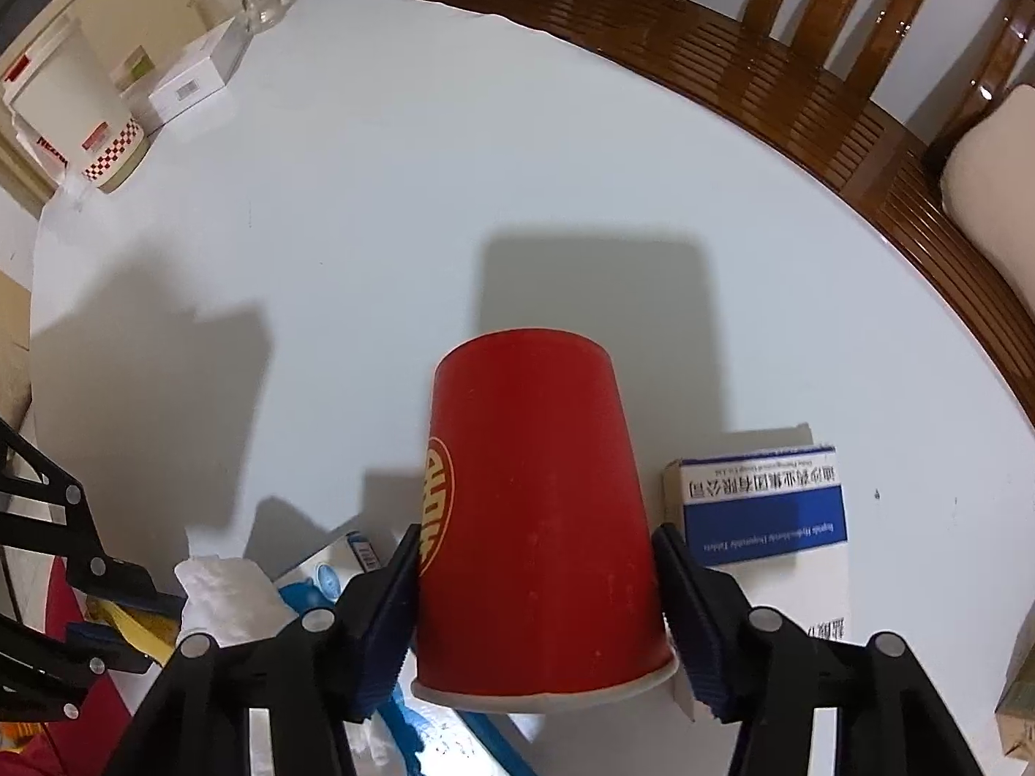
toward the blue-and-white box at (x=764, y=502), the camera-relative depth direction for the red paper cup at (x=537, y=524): farther
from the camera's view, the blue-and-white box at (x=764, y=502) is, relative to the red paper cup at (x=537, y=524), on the right.
